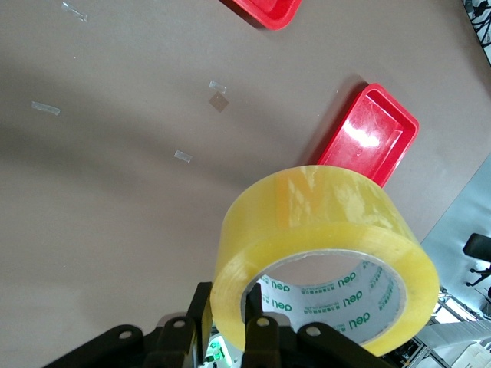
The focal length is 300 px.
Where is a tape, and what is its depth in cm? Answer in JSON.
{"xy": [351, 287], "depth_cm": 18.3}
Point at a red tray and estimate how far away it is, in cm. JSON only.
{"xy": [377, 130], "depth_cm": 74.6}
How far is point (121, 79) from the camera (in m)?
0.426
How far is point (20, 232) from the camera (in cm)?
45.8
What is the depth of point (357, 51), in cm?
60.2
